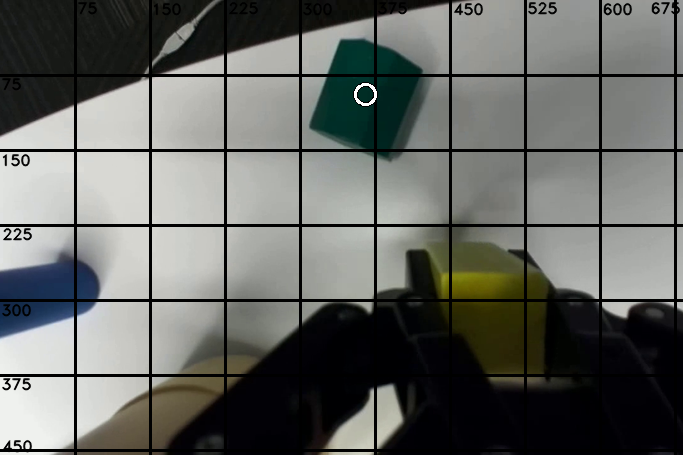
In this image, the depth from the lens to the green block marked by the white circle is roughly 190 millimetres.
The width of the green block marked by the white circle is 37 millimetres.
